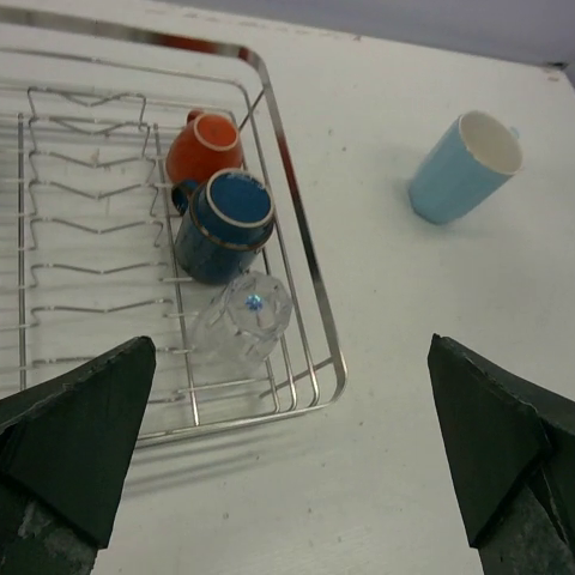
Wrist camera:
In image terms, the vertical direction the rack near (48, 266) must move to reach the orange mug near (207, 146) is up.
In this photo, the way the light blue cup must go, left or right, to reach the rack near (48, 266) is left.
The rack near (48, 266), when compared with the orange mug near (207, 146) in the photo, sits on the left.
In this photo, the way the navy mug near (227, 227) must go, left or right, to reach the light blue cup is right.
Pushing the light blue cup to the navy mug near (227, 227) moves it, in depth from the camera, closer
